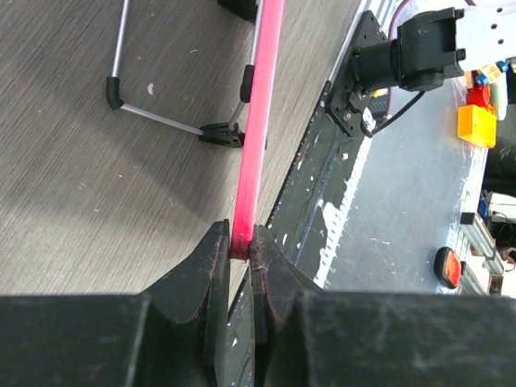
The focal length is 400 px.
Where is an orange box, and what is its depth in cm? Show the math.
Pixel: (477, 120)
Opposite edges: (475, 145), (478, 107)
Apparent size = √((478 - 475)² + (145 - 107)²) = 38 px
True size ≈ 8.2 cm
Distance = focal length · true size / apparent size = 400 · 8.2 / 38 = 86.3 cm
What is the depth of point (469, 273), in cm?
81.9
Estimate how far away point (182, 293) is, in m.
0.080
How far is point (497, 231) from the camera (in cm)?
355.0
